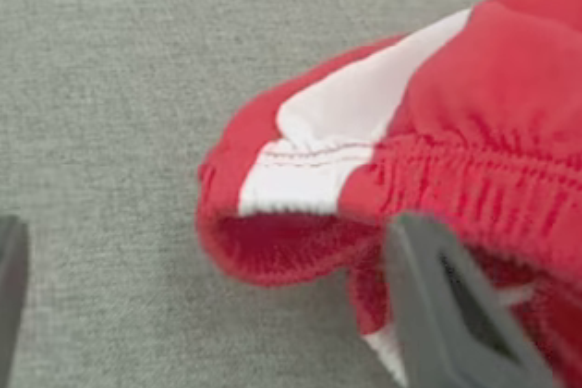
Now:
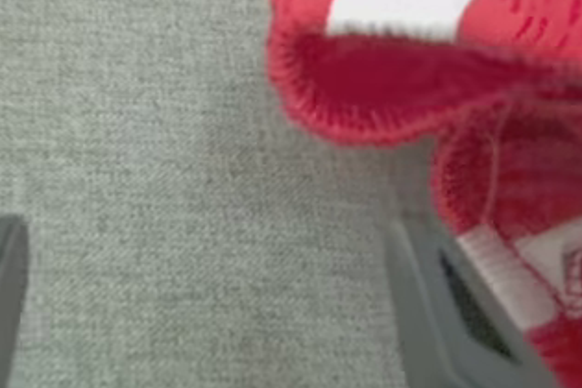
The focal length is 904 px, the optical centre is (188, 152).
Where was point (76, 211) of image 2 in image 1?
[64, 351]
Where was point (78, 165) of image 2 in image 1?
[61, 311]
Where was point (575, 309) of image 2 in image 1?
hidden
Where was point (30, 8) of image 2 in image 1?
[6, 179]
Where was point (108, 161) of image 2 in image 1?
[85, 305]
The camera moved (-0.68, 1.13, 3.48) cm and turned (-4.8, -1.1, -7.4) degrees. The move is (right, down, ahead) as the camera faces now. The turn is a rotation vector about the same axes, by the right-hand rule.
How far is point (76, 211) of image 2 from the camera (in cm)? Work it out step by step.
Same point in image 1: (64, 351)
Lens distortion: small
Corrected for the turn = (64, 351) rotated by (4.8, 1.1, 7.4) degrees = (64, 257)
Parallax in y = 257 - 211 = 46 px
Pixels from centre = 257 - 152 = 105 px
Depth = (focal length × move down - pixels from centre × move ahead) / parallax = (904 × 1.13 - 105 × 3.48) / 46 = (1021.52 - 365.4) / 46 = 656.12 / 46 = 14.3 cm
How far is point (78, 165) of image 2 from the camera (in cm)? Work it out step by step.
Same point in image 1: (61, 311)
Lens distortion: small
Corrected for the turn = (61, 311) rotated by (4.8, 1.1, 7.4) degrees = (66, 218)
Parallax in y = 218 - 165 = 53 px
Pixels from centre = 218 - 152 = 66 px
Depth = (focal length × move down - pixels from centre × move ahead) / parallax = (904 × 1.13 - 66 × 3.48) / 53 = (1021.52 - 229.68) / 53 = 791.84 / 53 = 14.9 cm
